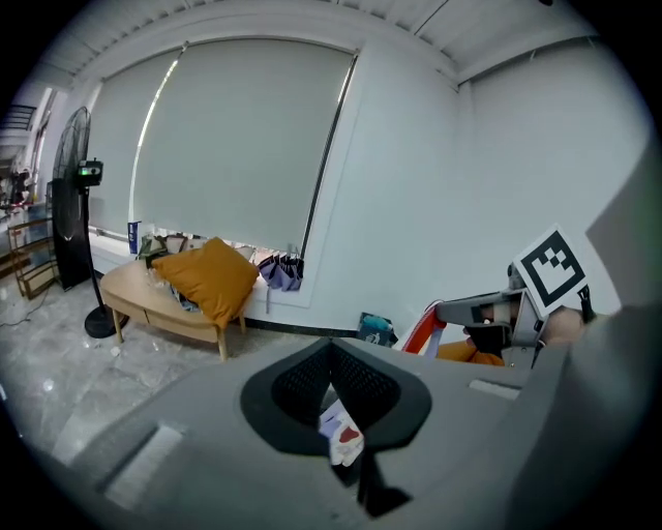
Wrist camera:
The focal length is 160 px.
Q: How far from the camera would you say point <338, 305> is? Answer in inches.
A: 44
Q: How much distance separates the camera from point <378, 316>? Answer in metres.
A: 1.17
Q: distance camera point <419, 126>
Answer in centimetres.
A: 88
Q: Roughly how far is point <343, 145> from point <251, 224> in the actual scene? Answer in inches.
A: 31
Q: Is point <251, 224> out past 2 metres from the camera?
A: no
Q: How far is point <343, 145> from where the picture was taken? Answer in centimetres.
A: 85
